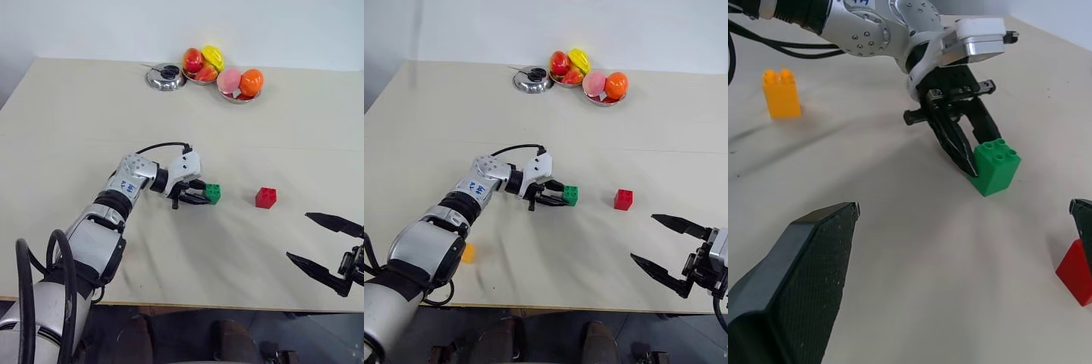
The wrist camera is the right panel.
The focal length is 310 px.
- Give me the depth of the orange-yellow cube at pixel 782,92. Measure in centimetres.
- 31.2 cm
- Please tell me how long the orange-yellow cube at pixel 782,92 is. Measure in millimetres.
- 46 mm
